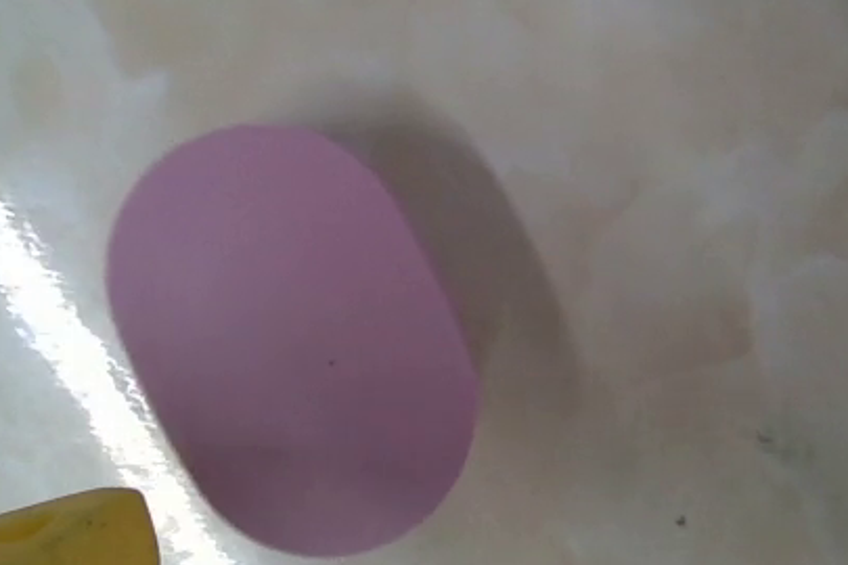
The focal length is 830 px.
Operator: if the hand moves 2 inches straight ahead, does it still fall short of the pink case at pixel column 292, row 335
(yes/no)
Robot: no
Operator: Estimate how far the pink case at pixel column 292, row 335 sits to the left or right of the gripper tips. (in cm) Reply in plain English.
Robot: The lateral offset of the pink case at pixel column 292, row 335 from the gripper fingertips is 3.1 centimetres left.
